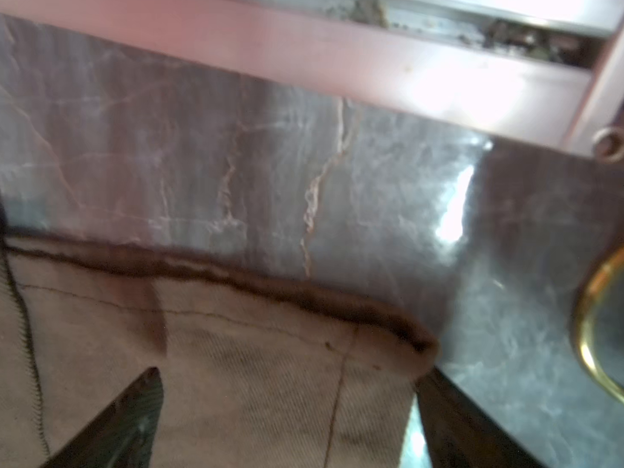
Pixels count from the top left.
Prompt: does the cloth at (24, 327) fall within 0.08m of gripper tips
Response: No.

